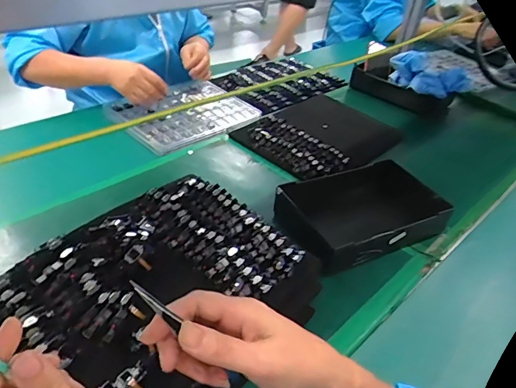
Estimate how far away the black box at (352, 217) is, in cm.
68.4
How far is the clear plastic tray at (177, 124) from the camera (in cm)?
100.4
